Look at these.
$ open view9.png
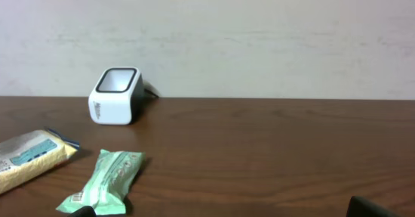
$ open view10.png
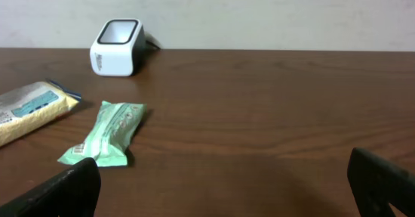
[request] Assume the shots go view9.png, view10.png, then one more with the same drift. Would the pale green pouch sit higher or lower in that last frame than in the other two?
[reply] higher
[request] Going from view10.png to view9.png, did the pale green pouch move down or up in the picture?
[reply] down
